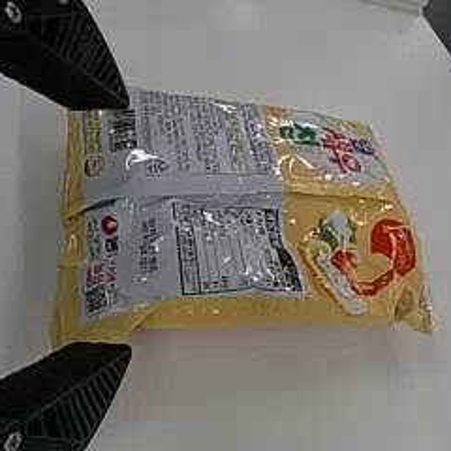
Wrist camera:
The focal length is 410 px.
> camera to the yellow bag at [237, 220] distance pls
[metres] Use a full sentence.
From the lens, the yellow bag at [237, 220] is about 0.229 metres away.
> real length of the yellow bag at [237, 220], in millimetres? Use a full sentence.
The real-world length of the yellow bag at [237, 220] comes to approximately 213 millimetres.
